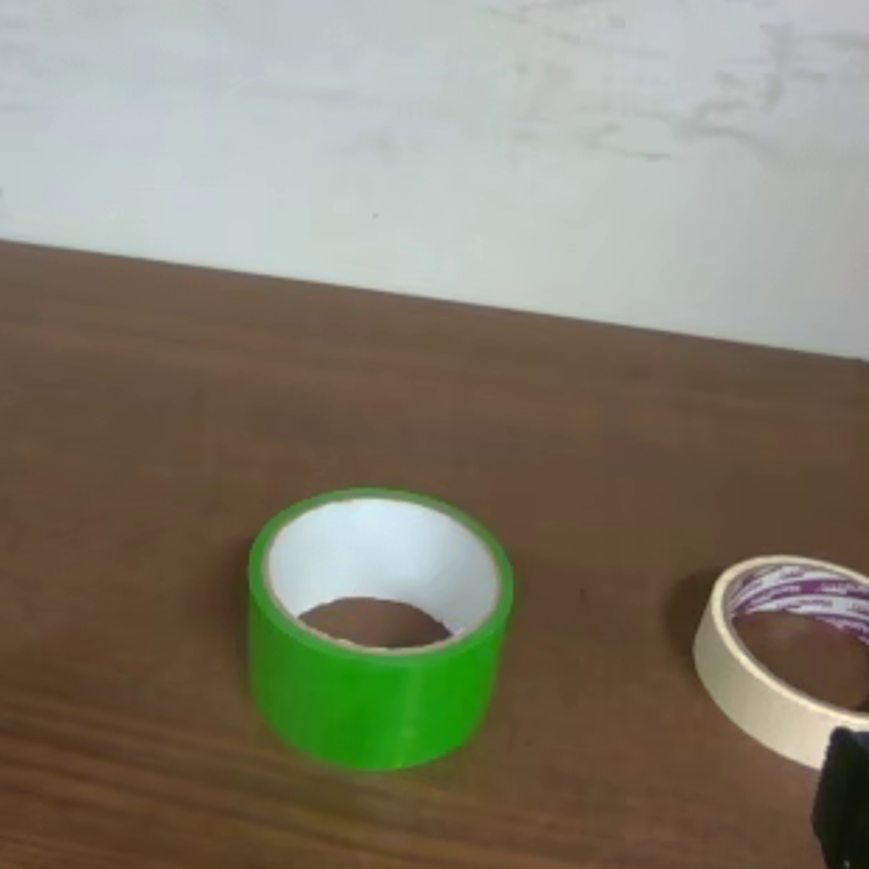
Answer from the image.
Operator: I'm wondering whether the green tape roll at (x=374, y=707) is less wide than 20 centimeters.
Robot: yes
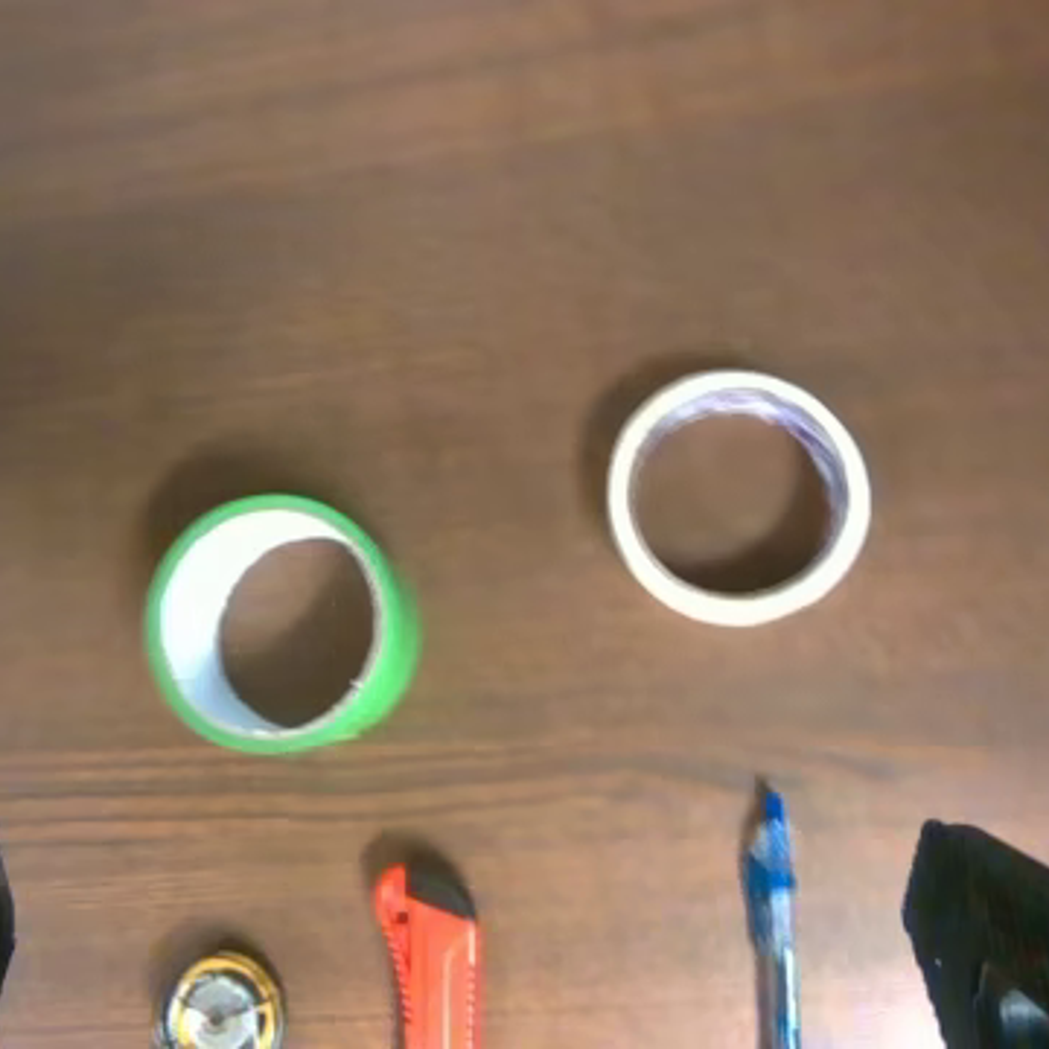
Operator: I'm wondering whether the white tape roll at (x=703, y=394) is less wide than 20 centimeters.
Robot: yes
